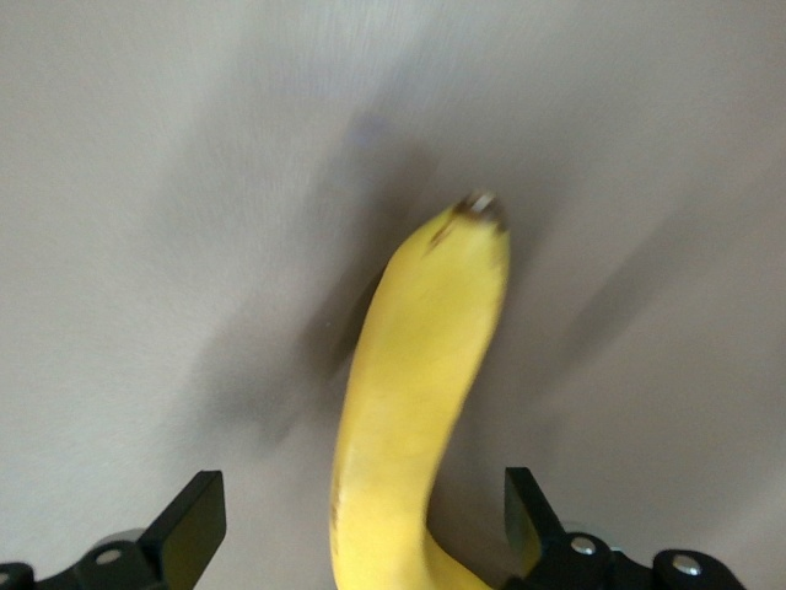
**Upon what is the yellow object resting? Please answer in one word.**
Surface

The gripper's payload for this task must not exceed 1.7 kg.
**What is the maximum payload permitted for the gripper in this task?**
The maximum permitted payload is 1.7 kg.

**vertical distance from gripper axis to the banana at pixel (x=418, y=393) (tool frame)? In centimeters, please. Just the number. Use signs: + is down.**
-3.9

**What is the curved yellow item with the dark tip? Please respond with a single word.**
Banana

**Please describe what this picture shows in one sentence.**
A yellow banana with a dark tip lies on a plain light grey surface, with two black gripper fingers visible at the bottom of the picture and soft shadows around it.

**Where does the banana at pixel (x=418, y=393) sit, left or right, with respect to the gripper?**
right

